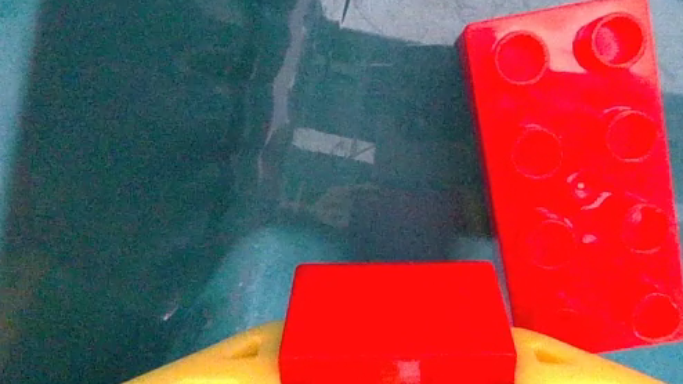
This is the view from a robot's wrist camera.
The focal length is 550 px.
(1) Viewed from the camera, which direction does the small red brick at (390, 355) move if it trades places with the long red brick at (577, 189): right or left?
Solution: right
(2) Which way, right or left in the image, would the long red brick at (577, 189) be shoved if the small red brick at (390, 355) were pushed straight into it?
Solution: right
